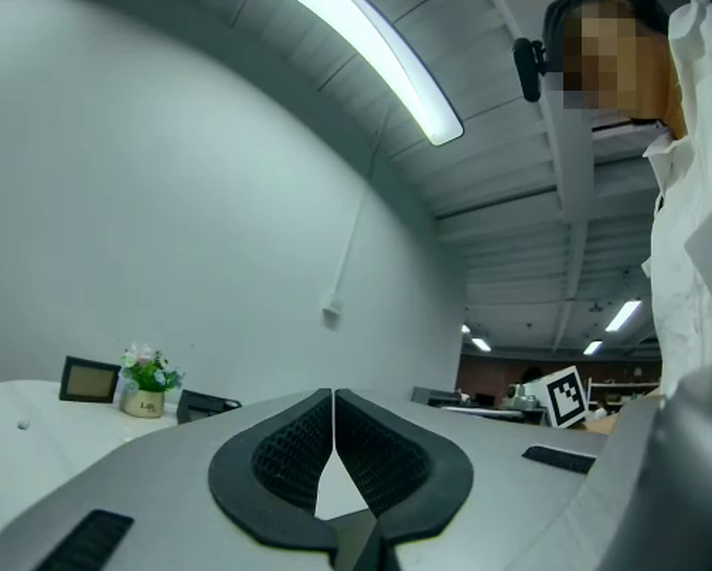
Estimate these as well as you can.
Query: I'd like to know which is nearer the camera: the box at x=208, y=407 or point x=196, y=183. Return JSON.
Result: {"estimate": "box at x=208, y=407"}
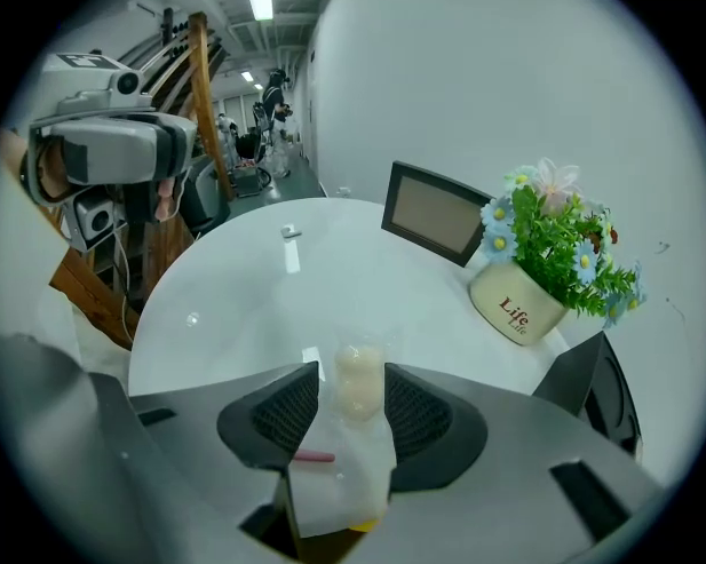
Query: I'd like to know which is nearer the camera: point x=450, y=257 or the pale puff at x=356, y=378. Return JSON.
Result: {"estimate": "pale puff at x=356, y=378"}
